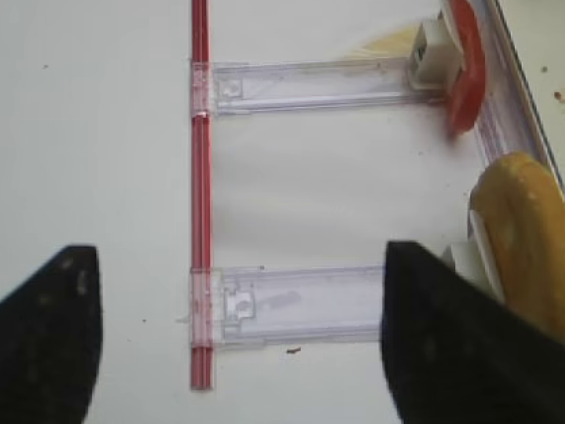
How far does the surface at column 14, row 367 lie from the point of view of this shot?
8.0 cm
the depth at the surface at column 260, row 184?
37.1 cm
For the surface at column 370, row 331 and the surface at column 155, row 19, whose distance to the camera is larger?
the surface at column 155, row 19
